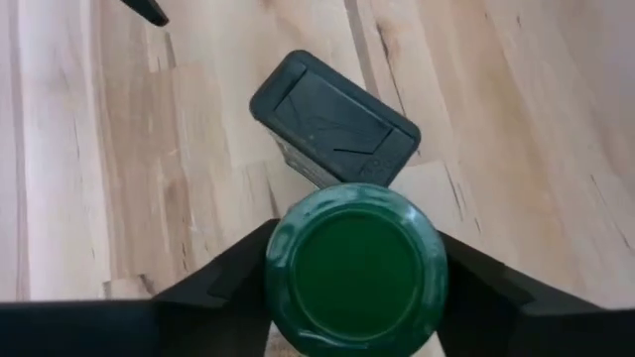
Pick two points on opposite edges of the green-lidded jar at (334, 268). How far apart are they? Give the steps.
Real size ≈ 4.3 cm
Endpoints: (266, 268), (447, 270)
Apparent size = √((447 − 266)² + (270 − 268)²) = 181 px
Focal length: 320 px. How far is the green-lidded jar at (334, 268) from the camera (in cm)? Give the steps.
Depth = focal length × real size ÷ apparent size = 320 × 4.3 ÷ 181 = 7.6 cm
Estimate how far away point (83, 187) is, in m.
0.200
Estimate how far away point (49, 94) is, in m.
0.213
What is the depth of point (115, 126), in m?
0.205
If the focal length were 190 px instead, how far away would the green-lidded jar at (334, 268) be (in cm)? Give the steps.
Depth = focal length × real size ÷ apparent size = 190 × 4.3 ÷ 181 = 4.5 cm
